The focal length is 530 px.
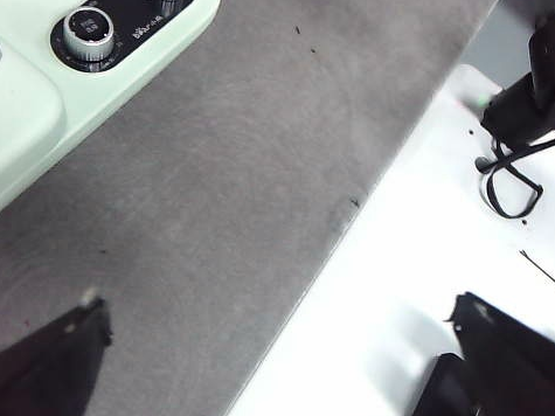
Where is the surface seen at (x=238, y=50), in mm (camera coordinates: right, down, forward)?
(-36, -147, 491)

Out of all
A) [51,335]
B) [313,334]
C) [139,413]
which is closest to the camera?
[51,335]

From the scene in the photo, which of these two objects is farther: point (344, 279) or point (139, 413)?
point (344, 279)

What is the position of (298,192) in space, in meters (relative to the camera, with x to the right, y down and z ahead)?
(0.019, -0.014, 0.465)

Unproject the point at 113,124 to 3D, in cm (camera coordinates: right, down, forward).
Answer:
(-13.2, -6.8, 42.9)

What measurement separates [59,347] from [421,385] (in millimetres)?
395

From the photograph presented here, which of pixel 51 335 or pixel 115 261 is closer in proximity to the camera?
pixel 51 335

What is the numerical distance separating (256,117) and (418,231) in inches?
7.21

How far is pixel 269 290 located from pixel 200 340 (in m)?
0.066

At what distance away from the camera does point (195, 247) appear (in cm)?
42.0

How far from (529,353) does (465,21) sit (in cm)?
59.4

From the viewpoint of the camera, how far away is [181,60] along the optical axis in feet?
1.536

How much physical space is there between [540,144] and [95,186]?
423 millimetres

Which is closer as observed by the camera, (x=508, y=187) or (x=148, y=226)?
(x=148, y=226)

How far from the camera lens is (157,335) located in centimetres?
39.1

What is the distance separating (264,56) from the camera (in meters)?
0.499

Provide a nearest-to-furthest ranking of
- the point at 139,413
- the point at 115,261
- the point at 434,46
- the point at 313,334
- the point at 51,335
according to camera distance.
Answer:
1. the point at 51,335
2. the point at 139,413
3. the point at 115,261
4. the point at 313,334
5. the point at 434,46

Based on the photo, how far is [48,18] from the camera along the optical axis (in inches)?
14.79

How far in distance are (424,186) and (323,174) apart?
10.6cm

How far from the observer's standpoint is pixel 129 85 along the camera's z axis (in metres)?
0.382

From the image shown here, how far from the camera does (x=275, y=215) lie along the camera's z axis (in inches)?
17.74

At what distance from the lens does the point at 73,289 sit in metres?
0.382

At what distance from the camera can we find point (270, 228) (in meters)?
0.446
